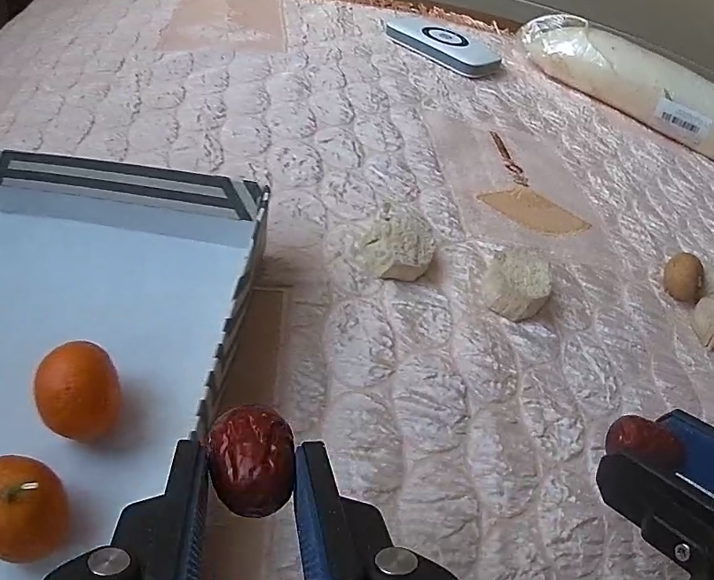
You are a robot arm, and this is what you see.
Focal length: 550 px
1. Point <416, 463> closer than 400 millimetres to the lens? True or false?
True.
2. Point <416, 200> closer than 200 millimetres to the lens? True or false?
False.
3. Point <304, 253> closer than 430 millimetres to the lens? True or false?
True.
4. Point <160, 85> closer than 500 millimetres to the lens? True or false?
True.
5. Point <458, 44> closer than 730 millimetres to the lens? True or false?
True.
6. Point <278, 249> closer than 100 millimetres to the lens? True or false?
False.
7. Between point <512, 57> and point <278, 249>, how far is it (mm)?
375 millimetres.
